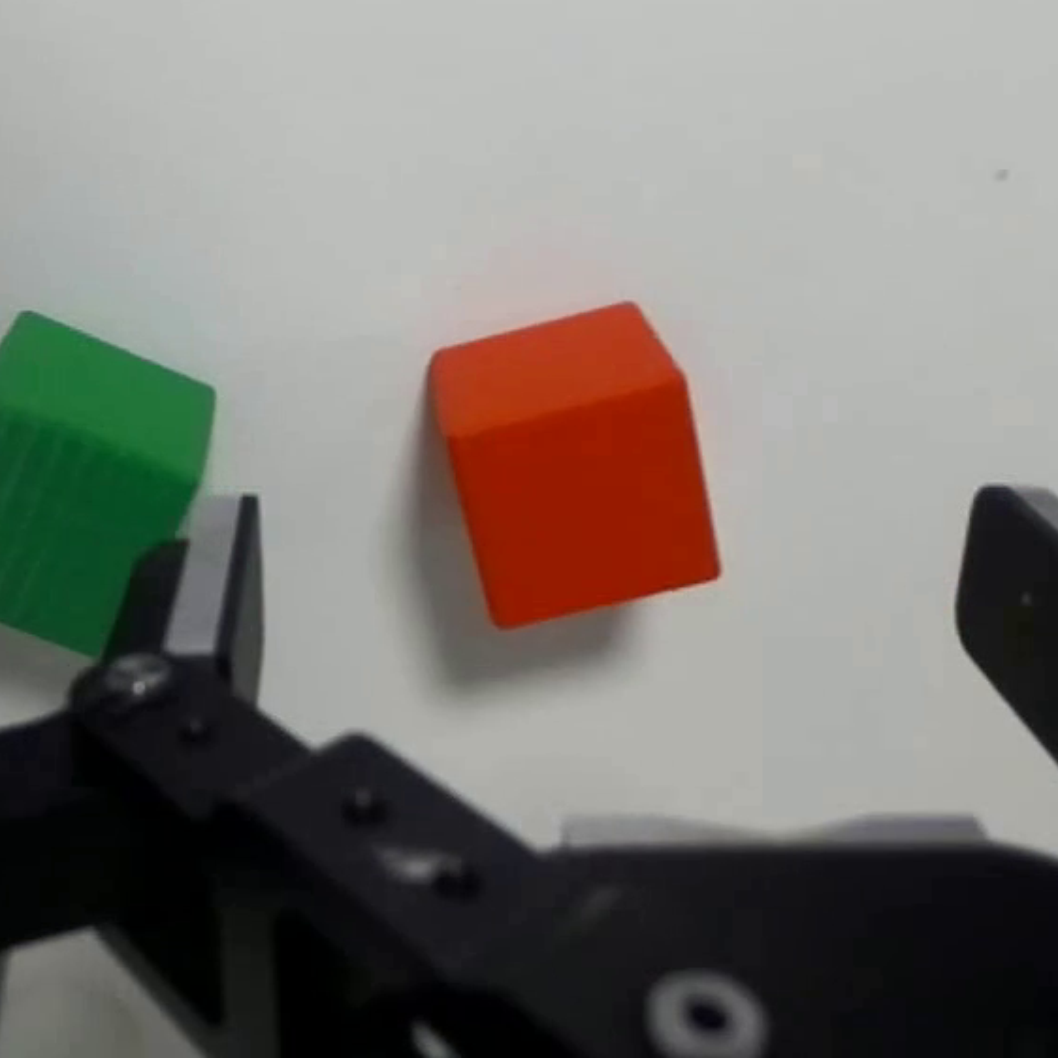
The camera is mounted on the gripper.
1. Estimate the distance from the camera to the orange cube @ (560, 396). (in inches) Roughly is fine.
10 inches
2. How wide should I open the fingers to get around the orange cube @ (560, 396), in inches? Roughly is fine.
2 inches
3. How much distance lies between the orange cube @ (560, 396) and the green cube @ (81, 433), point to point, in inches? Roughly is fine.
4 inches
